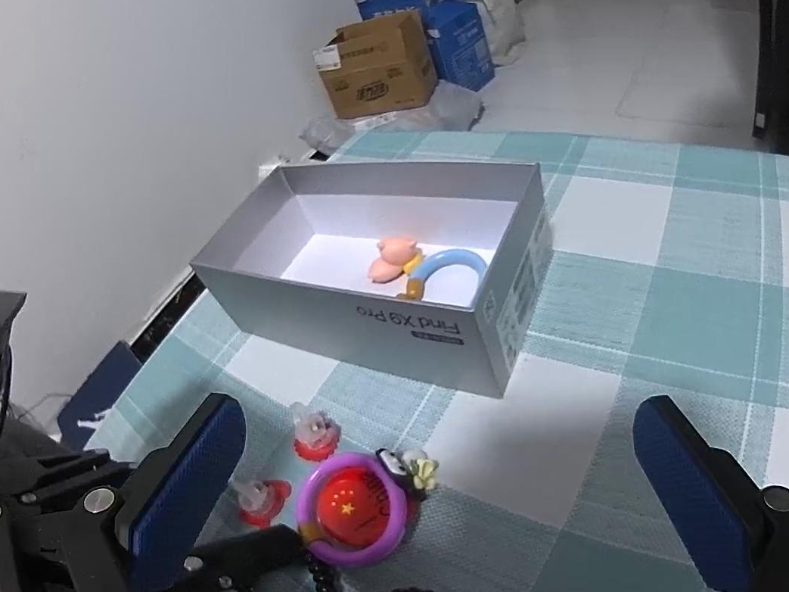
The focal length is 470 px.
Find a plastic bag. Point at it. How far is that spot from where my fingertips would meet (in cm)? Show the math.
Where the fingertips would meet: at (445, 390), depth ~ 12.9 cm
Plastic bag: at (455, 107), depth ~ 120.0 cm
Ahead = object depth - fingertip depth = 120.0 - 12.9 = 107.1 cm
Right of the fingertips ~ 3.6 cm
Down from the fingertips ~ -45.0 cm
Total distance = sqrt(ahead**2 + right**2 + down**2) = sqrt(107.1**2 + 3.6**2 + (-45.0)**2) = 116.2 cm
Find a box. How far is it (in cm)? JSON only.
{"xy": [375, 66], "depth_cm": 109.7}
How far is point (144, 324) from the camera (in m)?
0.93
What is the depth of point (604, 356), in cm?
20.5
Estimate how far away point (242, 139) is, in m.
1.07
